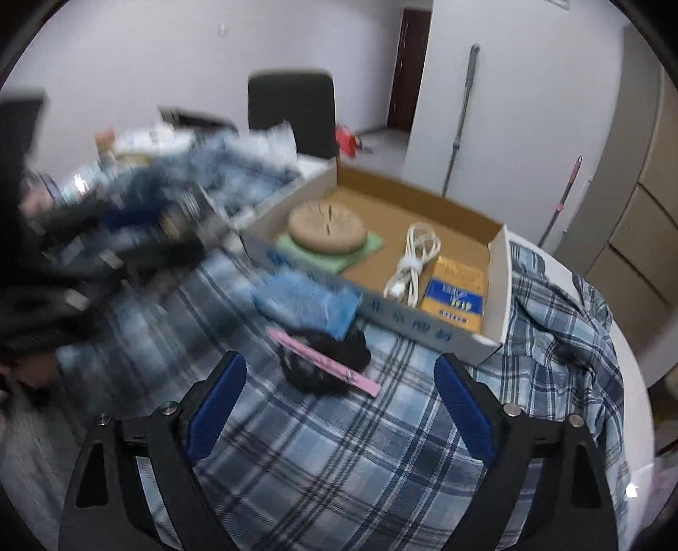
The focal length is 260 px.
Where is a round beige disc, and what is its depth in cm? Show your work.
Pixel: (326, 228)
Edges: (289, 225), (366, 231)
Apparent size = sqrt((366 - 289)^2 + (231 - 225)^2) = 77 px
Real size ≈ 7.7 cm
Distance = focal length * real size / apparent size = 260 * 7.7 / 77 = 26.0 cm
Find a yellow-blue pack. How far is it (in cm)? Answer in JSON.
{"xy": [457, 288], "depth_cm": 21.9}
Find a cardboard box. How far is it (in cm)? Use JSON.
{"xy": [387, 205], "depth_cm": 33.1}
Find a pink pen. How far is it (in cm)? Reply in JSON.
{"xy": [300, 349], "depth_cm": 15.1}
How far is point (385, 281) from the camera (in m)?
0.24
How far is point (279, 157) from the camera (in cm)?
38.4
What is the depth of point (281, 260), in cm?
21.5
